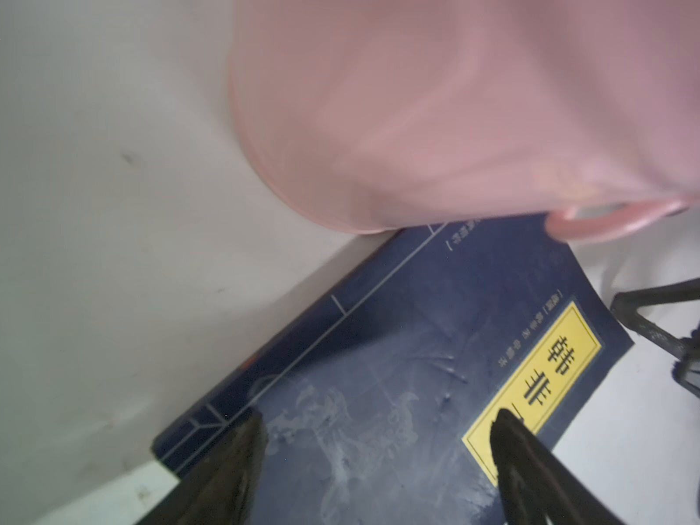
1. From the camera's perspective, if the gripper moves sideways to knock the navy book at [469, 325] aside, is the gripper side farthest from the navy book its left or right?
Left
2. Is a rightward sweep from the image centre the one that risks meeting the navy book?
Yes
